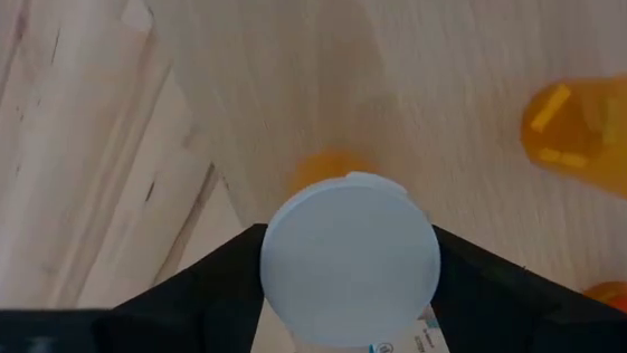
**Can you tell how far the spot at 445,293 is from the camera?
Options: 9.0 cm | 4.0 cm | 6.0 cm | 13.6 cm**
9.0 cm

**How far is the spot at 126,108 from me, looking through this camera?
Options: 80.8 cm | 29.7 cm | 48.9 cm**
29.7 cm

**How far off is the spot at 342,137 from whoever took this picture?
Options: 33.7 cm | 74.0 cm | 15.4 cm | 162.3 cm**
15.4 cm

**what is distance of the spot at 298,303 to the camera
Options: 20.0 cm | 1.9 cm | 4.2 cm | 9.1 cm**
9.1 cm

